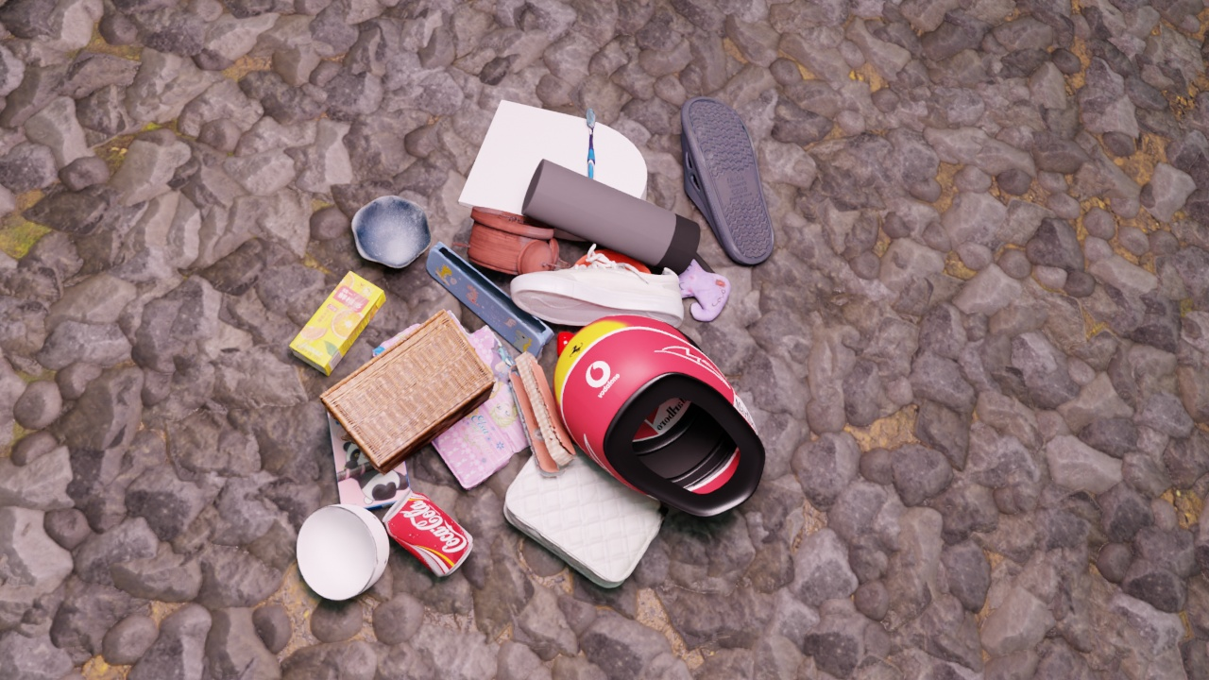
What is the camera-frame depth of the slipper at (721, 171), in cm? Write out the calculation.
Edges: (704, 97), (742, 265)
Actual size across the view ≈ 26.5 cm
Size in pixels = sqrt((742 - 704)^2 + (265 - 97)^2) = 172 px
Focal length ≈ 870 px
Distance = focal length * actual size / size in pixels = 870 * 26.5 / 172 = 134.0 cm
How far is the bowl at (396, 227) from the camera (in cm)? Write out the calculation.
Edges: (352, 231), (430, 232)
Actual size across the view ≈ 11.0 cm
Size in pixels = sqrt((430 - 352)^2 + (232 - 231)^2) = 78 px
Distance = focal length * actual size / size in pixels = 870 * 11.0 / 78 = 122.7 cm
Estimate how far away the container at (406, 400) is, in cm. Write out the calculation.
Edges: (347, 435), (473, 347)
Actual size across the view ≈ 19.2 cm
Size in pixels = sqrt((473 - 347)^2 + (435 - 347)^2) = 154 px
Distance = focal length * actual size / size in pixels = 870 * 19.2 / 154 = 108.5 cm
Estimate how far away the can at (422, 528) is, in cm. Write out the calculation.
Edges: (394, 503), (462, 563)
Actual size across the view ≈ 11.3 cm
Size in pixels = sqrt((462 - 394)^2 + (563 - 503)^2) = 91 px
Distance = focal length * actual size / size in pixels = 870 * 11.3 / 91 = 108.0 cm
